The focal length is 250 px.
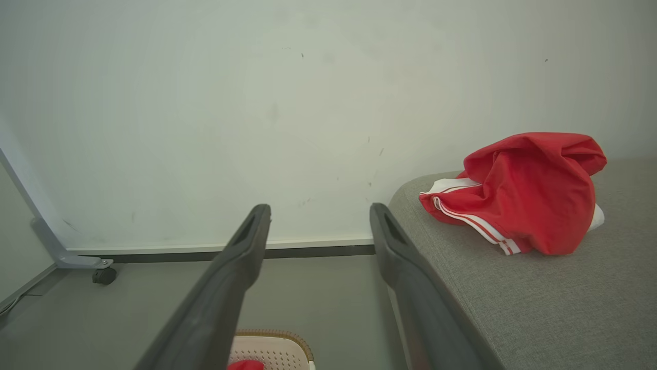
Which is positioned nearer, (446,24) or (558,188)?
(558,188)

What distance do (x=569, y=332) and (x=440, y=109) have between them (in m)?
0.523

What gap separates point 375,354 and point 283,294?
0.297 m

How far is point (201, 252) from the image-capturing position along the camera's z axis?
2.735 feet

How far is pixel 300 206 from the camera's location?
743 mm

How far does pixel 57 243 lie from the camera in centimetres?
75.9

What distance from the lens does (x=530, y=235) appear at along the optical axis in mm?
264

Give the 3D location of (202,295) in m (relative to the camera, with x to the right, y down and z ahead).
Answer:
(-0.036, 0.026, 0.069)

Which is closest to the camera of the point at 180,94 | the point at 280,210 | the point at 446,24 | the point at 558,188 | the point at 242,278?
the point at 242,278

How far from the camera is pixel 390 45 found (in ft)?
1.789

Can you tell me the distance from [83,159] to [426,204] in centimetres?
93.1

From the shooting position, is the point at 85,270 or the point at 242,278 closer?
the point at 242,278

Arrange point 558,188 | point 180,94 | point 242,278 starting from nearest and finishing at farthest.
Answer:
point 242,278 → point 558,188 → point 180,94

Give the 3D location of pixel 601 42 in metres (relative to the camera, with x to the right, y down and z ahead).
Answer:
(0.611, -0.360, 0.515)

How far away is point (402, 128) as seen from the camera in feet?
2.056

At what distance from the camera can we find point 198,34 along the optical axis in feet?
1.798

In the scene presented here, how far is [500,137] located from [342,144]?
404mm

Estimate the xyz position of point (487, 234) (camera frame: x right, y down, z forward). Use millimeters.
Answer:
(180, 36, 282)

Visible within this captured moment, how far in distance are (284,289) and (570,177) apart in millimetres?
668

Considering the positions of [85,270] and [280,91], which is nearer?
[280,91]

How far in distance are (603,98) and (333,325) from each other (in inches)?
34.03

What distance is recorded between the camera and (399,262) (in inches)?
3.17

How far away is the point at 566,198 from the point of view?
25.7 cm
